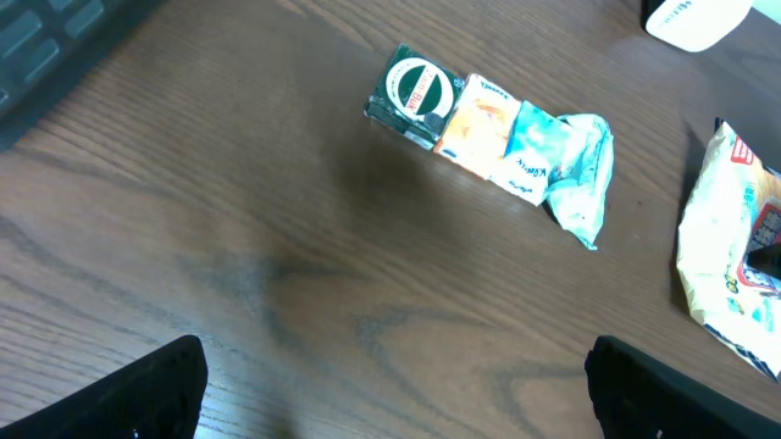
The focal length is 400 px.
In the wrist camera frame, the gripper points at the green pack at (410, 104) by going up.
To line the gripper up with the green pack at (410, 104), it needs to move 1.3 centimeters right.
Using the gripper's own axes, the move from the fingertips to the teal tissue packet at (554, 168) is 13.1 centimeters right, 3.2 centimeters down and 23.6 centimeters forward.
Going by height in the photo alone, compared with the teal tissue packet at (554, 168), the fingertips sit lower.
